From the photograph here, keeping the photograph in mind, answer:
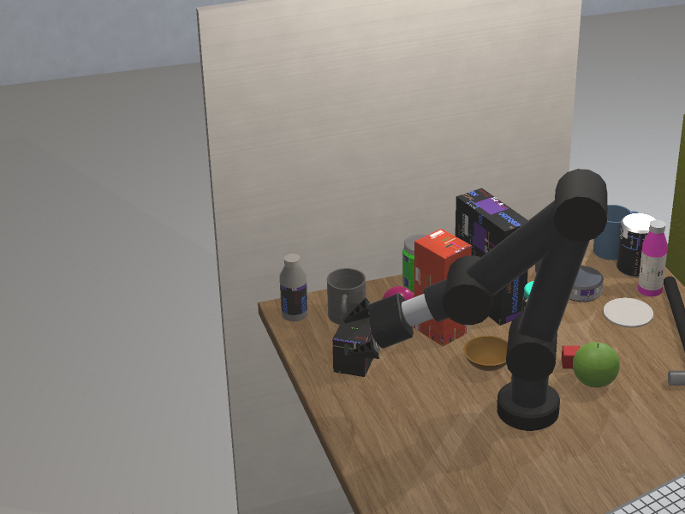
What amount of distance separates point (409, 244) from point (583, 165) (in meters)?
2.48

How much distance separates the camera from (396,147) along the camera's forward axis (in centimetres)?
306.2

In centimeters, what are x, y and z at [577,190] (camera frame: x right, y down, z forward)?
(36.5, -10.3, 218.5)

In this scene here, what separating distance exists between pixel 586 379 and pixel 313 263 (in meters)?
0.85

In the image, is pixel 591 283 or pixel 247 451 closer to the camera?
pixel 591 283

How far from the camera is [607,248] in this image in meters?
2.86

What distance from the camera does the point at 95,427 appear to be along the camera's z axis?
389.4 cm

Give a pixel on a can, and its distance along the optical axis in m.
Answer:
(587, 285), 2.733 m

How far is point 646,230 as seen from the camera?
2758 millimetres

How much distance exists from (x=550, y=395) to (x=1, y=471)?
1.85 meters

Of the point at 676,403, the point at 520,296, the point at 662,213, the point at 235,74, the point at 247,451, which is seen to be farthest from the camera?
the point at 662,213

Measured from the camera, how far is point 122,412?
3.94 meters

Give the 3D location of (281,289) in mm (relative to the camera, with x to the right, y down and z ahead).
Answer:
(-117, 63, 2691)

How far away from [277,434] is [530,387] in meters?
1.11

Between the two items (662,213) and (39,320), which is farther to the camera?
(662,213)

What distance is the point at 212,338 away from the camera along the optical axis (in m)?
4.23

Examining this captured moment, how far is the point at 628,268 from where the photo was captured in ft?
9.21

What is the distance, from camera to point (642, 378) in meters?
2.54
